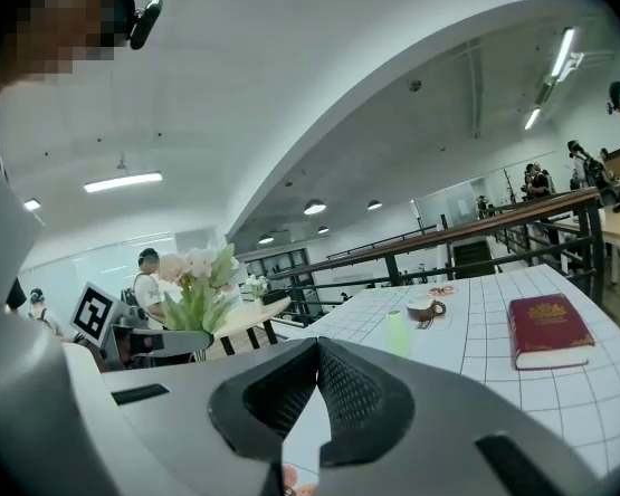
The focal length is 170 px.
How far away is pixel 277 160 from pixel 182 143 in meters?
2.083

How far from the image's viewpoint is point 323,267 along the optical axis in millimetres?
1549

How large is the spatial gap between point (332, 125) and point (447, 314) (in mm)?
1590

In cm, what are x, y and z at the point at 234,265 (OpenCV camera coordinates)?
(-11.2, 2.5, 23.8)

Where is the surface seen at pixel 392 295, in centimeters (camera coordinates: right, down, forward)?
(41.7, 24.1, 77.8)

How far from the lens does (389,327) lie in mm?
345

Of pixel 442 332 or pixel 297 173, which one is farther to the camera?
pixel 297 173

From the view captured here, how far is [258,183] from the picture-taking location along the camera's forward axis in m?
2.092

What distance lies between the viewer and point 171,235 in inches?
112.95

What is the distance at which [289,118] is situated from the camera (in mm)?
1462

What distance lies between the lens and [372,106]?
2.384m

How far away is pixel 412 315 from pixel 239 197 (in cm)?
288.5

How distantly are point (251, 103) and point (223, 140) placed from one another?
964mm

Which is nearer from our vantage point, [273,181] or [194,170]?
[273,181]

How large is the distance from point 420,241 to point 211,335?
3.437ft

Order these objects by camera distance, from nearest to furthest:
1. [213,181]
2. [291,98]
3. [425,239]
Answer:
[425,239] < [291,98] < [213,181]

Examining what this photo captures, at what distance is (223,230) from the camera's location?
138.50 inches

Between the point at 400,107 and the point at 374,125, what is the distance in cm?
62.0

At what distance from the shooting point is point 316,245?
7348mm

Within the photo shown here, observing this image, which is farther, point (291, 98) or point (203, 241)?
point (203, 241)

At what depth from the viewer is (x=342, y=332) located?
1.916ft

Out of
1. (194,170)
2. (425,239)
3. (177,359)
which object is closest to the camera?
(177,359)

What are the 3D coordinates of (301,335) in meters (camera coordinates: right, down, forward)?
(-0.041, 0.373, 0.669)
